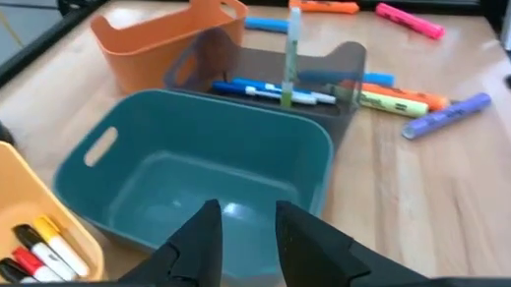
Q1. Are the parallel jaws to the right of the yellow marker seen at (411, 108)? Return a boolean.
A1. false

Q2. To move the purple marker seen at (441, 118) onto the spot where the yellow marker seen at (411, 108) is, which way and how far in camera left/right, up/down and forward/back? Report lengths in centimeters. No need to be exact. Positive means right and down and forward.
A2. -3, -1, 1

